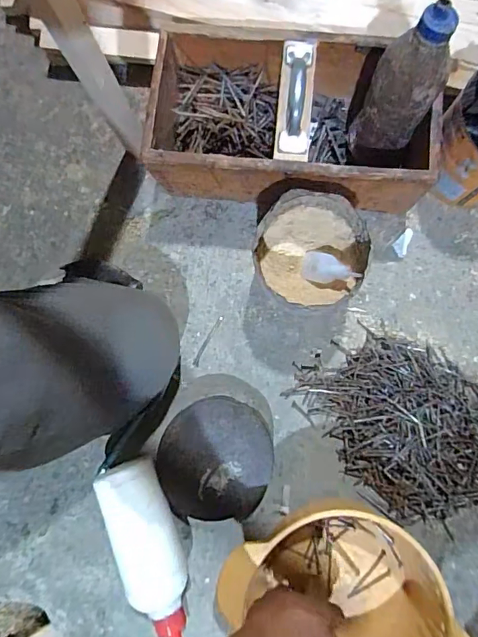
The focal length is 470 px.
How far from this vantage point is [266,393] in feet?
2.036

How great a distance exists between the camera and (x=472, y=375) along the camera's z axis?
23.59 inches

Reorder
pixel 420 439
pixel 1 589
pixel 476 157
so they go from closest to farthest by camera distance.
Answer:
pixel 476 157 → pixel 420 439 → pixel 1 589

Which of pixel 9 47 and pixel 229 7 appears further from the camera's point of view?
pixel 9 47

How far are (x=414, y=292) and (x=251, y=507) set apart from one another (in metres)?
0.336

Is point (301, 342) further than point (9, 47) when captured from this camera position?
No

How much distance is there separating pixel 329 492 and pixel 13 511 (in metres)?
0.391

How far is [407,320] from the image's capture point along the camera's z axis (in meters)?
0.610

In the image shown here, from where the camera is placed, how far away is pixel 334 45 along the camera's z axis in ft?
1.671

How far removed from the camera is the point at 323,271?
1.769 ft

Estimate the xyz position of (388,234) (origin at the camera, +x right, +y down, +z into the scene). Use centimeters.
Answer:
(20.3, -11.5, 61.3)

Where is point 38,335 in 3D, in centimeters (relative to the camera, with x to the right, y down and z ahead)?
(-17.7, 1.2, 44.1)

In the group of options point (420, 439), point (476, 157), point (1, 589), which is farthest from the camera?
point (1, 589)

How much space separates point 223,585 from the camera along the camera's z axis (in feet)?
1.659

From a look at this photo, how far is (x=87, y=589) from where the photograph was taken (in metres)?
0.624

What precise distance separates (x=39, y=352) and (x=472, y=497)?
52.4 cm

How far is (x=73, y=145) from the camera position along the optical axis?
0.658m

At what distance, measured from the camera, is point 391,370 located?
23.37 inches

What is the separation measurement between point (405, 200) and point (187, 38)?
12.70 inches

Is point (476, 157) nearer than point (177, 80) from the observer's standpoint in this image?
Yes

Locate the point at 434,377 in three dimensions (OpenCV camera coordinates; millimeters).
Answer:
(249, 72, 593)

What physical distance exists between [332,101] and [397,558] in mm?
592

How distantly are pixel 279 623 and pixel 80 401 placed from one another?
28.7cm
